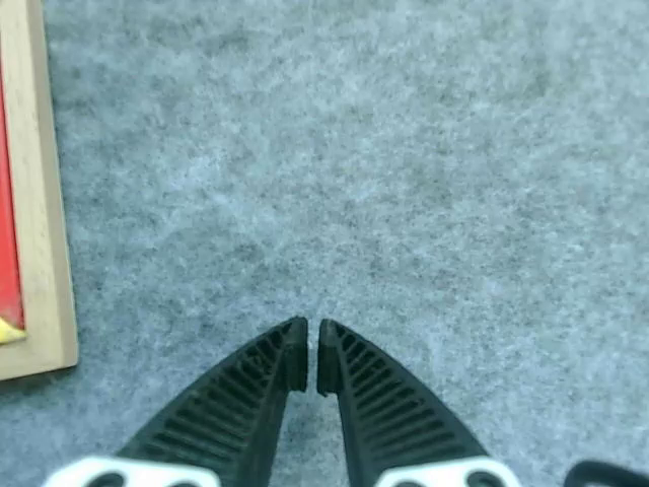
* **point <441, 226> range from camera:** 14 cm
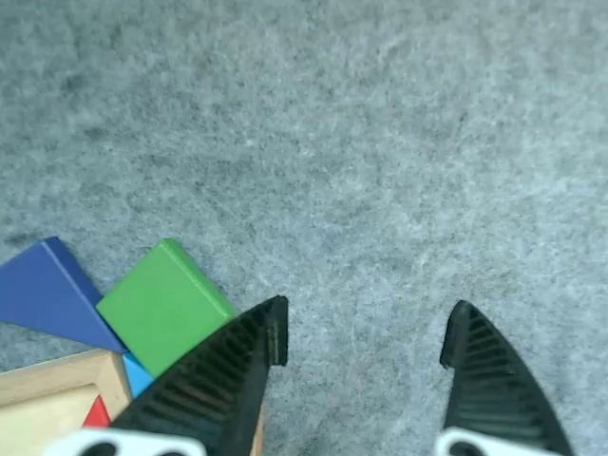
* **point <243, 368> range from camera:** 9 cm
